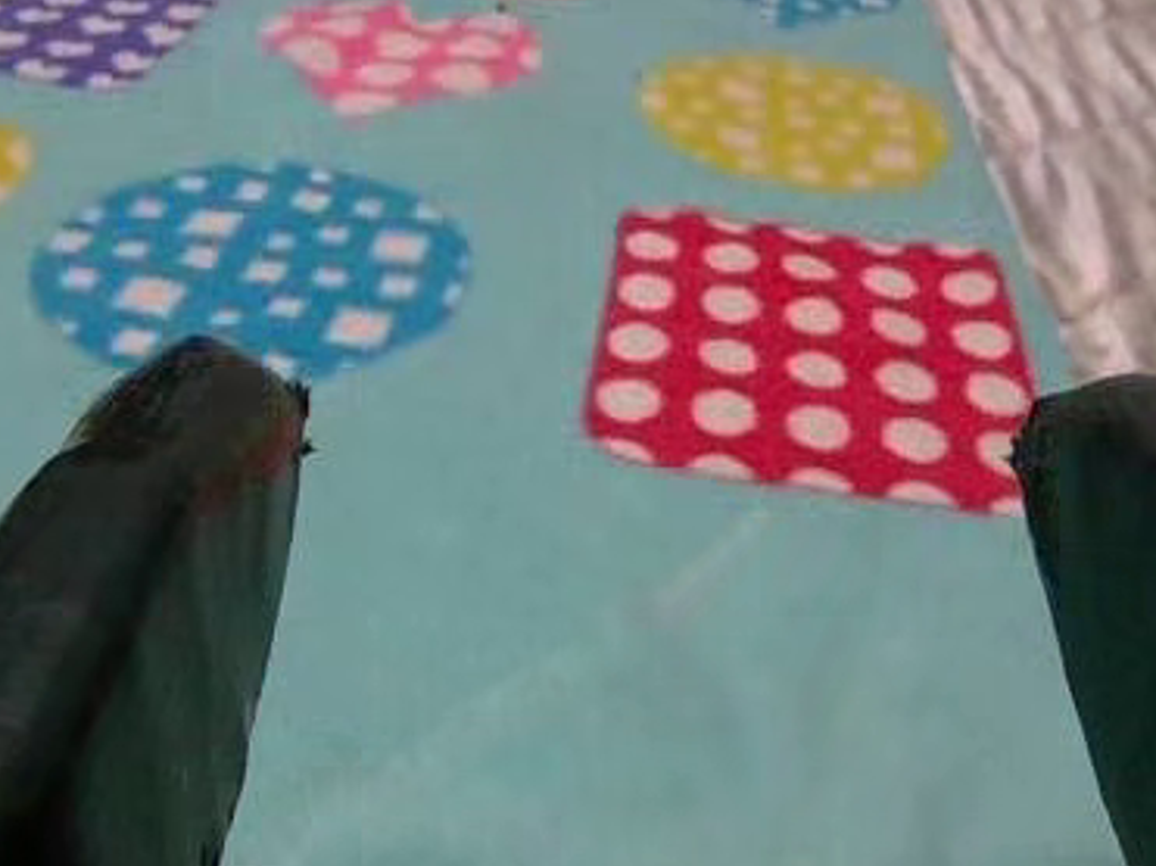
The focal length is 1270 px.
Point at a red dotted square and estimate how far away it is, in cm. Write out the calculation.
Pixel: (771, 353)
Edge pixels: (601, 330), (1033, 389)
Apparent span = √((1033 - 601)² + (389 - 330)²) = 436 px
True span ≈ 13.7 cm
Depth = focal length · true span / apparent span = 1270 · 13.7 / 436 = 39.9 cm
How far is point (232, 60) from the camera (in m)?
0.535
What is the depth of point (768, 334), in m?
0.409
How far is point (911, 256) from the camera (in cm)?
46.0
